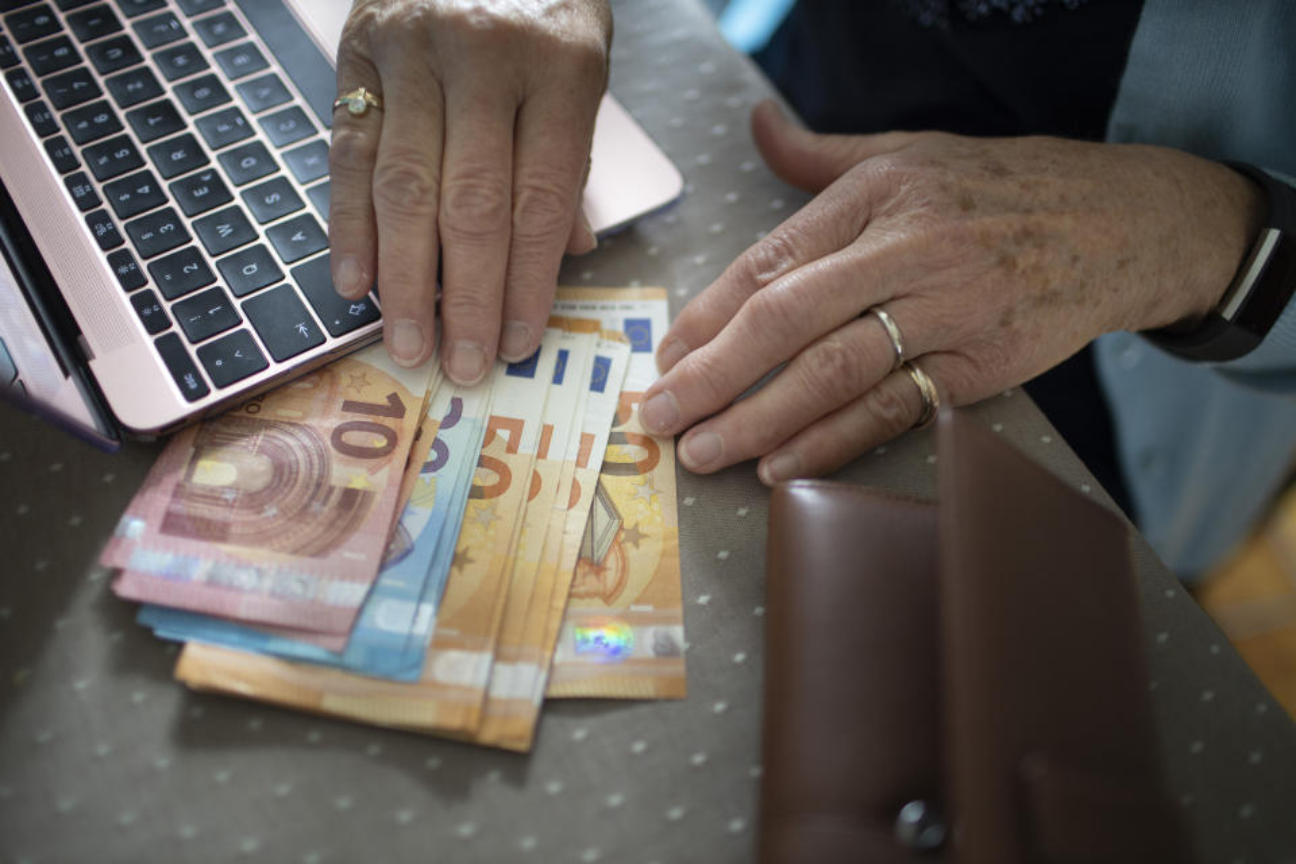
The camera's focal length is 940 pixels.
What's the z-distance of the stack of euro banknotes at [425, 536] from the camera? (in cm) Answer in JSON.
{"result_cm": 26.8}
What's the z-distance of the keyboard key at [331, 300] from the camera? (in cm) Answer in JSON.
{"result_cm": 29.4}
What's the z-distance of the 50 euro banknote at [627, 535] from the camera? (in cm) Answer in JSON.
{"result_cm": 27.9}
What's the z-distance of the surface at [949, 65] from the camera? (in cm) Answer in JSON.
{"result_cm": 40.5}
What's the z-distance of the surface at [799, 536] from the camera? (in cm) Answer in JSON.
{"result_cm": 25.0}
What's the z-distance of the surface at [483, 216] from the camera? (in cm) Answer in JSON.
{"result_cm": 29.2}
